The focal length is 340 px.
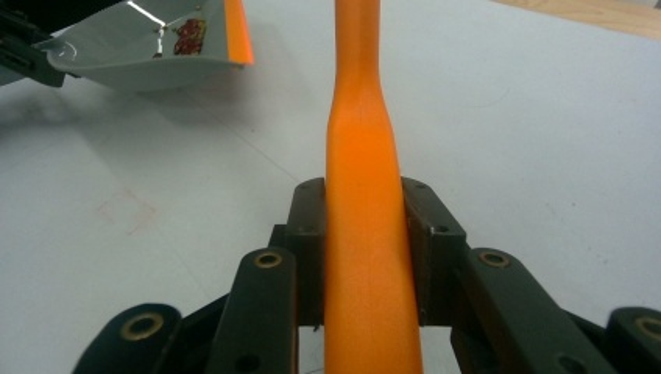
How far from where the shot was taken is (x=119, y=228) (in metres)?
0.238

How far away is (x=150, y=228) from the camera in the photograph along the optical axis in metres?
0.235

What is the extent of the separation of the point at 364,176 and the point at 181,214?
0.185 metres

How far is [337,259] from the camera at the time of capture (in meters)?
0.082

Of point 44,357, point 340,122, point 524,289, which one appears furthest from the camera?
point 44,357

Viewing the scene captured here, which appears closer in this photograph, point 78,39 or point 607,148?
point 607,148

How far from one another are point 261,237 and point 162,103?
0.637 ft

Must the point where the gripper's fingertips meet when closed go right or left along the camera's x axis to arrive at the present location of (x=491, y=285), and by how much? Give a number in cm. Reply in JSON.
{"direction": "right", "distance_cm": 2.1}

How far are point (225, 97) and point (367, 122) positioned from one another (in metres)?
0.242

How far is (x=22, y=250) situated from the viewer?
0.238 m

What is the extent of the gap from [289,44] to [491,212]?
0.267 meters

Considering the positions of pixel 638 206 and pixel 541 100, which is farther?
pixel 541 100

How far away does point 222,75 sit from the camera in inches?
13.36

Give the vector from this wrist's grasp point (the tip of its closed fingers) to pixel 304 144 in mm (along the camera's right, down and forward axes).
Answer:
(-28, -40, 153)

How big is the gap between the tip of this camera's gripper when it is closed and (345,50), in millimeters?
54

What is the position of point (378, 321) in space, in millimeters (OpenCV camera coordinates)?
(10, 29, 73)

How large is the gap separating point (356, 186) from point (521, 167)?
18.0cm

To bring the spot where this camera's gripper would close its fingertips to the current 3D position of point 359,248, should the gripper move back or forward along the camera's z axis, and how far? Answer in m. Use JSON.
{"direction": "back", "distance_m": 0.030}

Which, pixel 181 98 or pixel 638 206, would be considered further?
pixel 181 98

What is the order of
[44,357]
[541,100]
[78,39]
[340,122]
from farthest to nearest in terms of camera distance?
[78,39] > [541,100] > [44,357] > [340,122]

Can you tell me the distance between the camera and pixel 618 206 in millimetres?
199

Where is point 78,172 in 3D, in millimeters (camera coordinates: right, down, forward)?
(-210, -12, 281)

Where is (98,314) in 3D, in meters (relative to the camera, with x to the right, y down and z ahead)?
(-0.138, 0.076, 0.200)

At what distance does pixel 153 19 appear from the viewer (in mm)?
359

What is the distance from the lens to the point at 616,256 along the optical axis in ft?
0.597

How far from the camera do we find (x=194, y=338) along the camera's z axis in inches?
2.47
